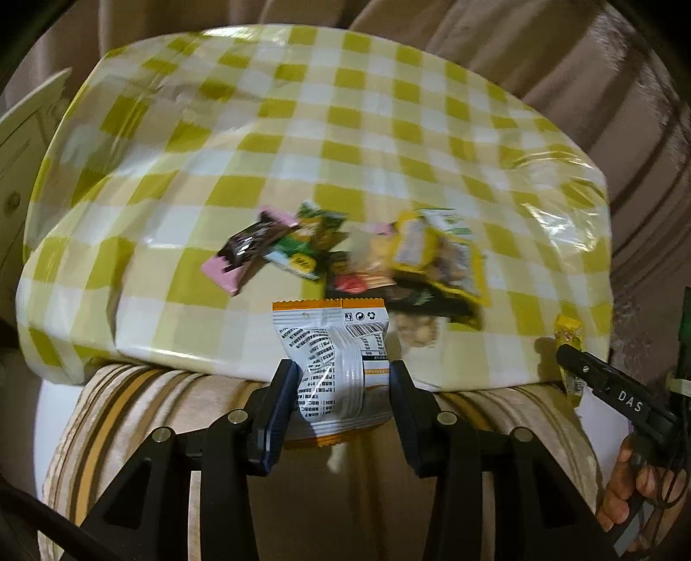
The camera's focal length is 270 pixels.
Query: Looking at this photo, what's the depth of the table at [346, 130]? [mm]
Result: 357 mm
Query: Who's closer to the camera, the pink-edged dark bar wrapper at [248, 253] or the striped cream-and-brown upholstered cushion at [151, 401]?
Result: the striped cream-and-brown upholstered cushion
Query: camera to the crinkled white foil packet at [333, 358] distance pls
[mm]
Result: 110 mm
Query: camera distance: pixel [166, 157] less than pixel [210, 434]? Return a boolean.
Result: false
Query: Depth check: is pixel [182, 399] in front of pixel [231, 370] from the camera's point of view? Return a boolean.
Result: true
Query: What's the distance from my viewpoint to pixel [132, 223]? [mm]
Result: 201 mm
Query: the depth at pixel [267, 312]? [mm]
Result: 197 mm
